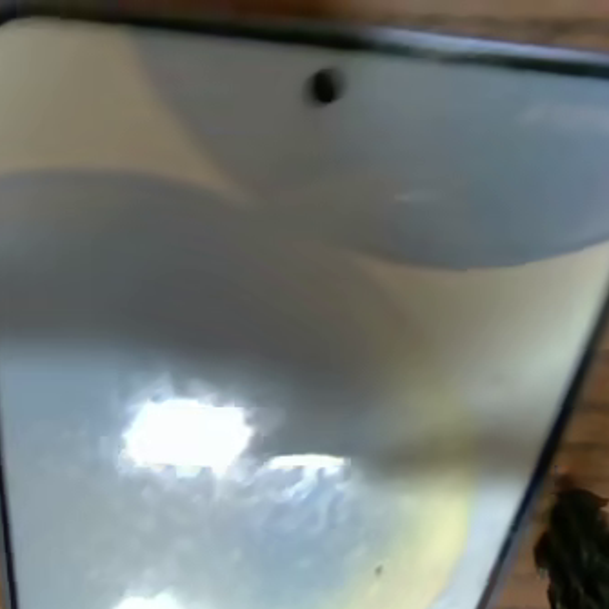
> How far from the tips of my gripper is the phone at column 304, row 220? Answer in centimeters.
5 cm, roughly.
